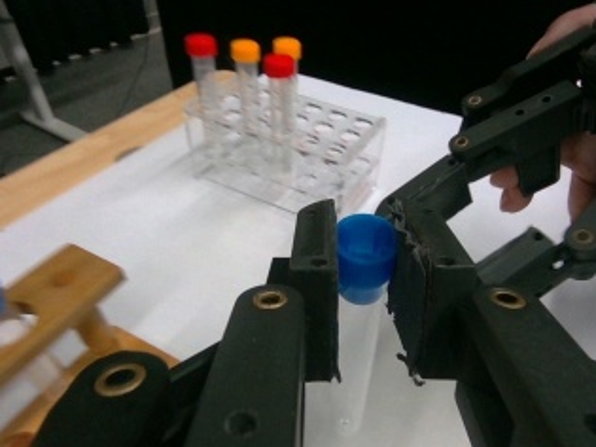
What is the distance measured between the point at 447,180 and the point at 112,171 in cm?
34.3

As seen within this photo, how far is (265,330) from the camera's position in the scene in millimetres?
63

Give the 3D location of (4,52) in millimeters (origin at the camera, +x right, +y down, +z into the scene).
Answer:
(-1004, -590, 1472)

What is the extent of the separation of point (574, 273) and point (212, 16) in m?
1.451

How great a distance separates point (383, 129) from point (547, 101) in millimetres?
201

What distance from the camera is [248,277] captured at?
0.306 metres

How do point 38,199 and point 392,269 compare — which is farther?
point 38,199

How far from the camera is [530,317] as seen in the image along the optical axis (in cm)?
6.2

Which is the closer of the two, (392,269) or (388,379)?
(392,269)

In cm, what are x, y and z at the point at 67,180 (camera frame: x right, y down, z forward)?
(-23.0, -4.3, 42.6)

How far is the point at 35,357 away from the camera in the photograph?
173mm

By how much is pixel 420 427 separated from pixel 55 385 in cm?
19.3

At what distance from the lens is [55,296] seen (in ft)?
0.611

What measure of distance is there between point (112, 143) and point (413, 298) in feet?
1.562

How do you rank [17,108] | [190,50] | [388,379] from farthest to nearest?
[17,108], [190,50], [388,379]

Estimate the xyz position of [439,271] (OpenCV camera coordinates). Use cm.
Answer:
(2.5, 0.8, 6.9)

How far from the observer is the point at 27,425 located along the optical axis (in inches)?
8.43

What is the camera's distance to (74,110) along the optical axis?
180.1 cm

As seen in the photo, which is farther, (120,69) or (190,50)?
(120,69)

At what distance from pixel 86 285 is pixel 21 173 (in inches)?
12.41

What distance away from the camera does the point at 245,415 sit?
0.159 feet

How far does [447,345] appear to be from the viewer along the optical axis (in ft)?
0.242

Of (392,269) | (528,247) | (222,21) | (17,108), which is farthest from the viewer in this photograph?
(17,108)
